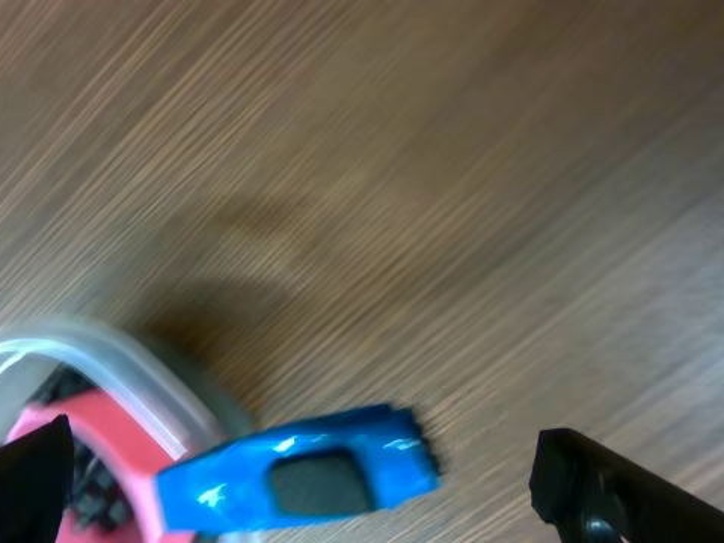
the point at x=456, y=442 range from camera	206 millimetres
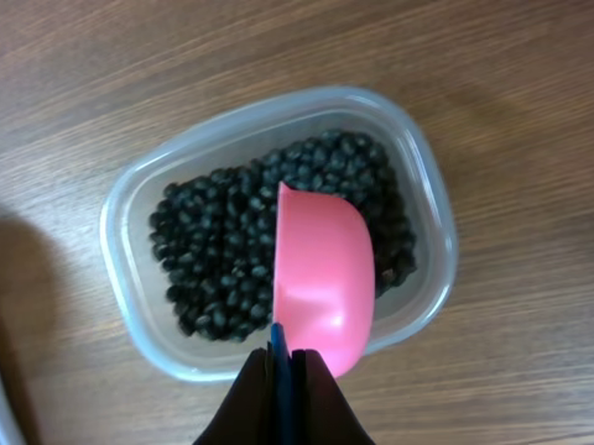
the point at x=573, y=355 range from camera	227 millimetres
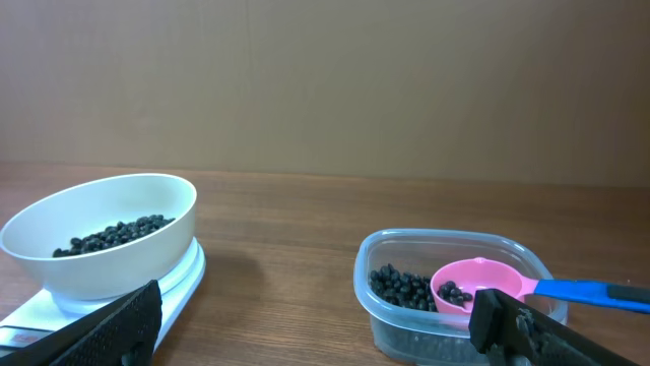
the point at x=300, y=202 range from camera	538 millimetres
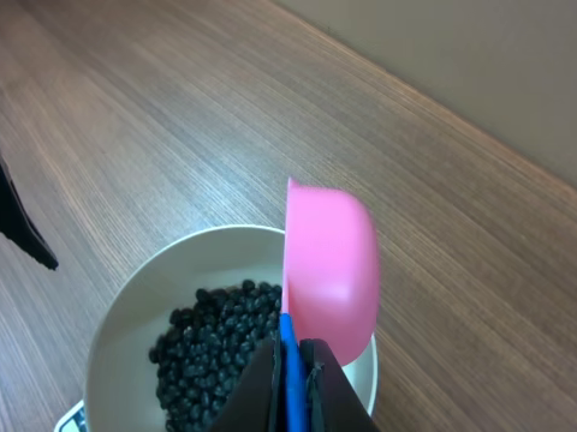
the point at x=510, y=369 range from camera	292 millimetres
